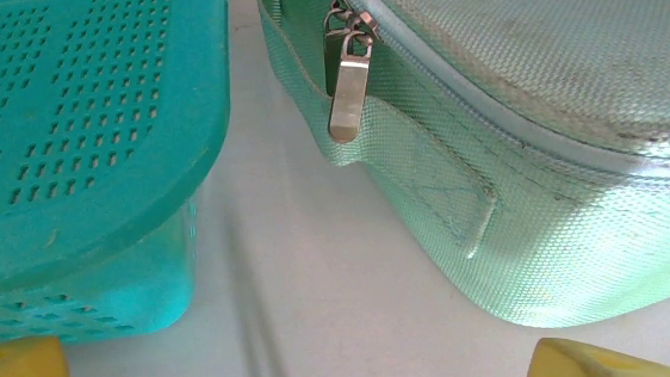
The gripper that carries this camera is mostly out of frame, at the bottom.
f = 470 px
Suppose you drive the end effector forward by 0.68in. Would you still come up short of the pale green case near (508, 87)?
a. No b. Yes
b
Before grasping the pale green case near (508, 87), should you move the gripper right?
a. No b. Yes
b
